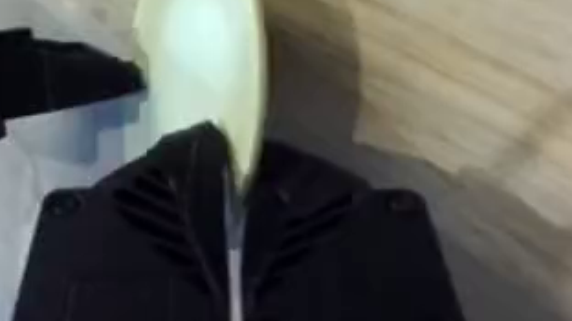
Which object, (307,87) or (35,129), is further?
(35,129)

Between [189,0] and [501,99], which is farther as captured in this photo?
[189,0]

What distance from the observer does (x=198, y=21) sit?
21.4 cm

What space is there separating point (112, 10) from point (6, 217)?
0.134m

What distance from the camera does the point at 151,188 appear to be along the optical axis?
157 millimetres

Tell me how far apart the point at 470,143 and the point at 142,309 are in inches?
4.16

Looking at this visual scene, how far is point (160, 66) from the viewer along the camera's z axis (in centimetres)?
23.8

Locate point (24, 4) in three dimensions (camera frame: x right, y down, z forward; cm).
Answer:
(-13.2, -7.9, 32.5)

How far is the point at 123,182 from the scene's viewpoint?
15.5cm

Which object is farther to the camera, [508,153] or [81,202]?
[508,153]

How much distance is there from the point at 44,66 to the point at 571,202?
172 millimetres

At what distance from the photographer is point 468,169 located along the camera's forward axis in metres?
0.188

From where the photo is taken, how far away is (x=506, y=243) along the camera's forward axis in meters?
0.184

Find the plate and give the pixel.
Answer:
[206, 26]

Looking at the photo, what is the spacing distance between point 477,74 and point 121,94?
0.130m

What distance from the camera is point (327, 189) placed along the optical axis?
0.512 feet

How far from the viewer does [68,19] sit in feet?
0.987

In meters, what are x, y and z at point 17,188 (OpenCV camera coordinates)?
(-0.137, 0.014, 0.336)
